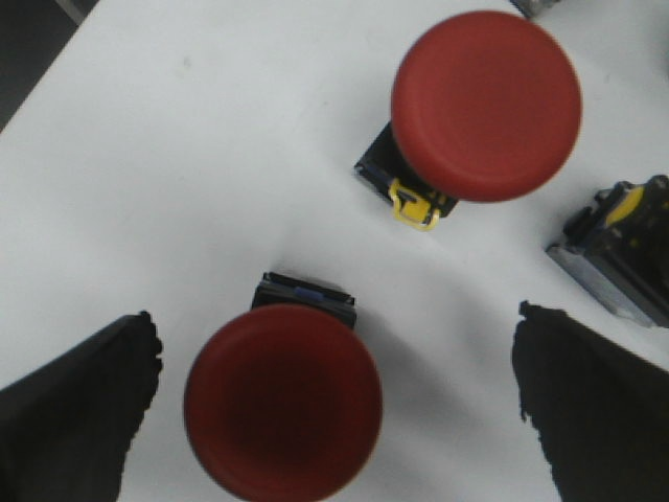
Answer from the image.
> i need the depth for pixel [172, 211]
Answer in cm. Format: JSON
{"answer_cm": 17.1}
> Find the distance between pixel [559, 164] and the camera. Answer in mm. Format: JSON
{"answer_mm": 103}
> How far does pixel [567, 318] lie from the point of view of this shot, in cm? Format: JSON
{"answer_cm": 9.1}
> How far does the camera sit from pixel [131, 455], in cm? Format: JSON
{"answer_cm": 16.9}
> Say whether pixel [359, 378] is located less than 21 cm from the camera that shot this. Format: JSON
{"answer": true}
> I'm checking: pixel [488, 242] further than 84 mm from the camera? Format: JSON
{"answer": true}
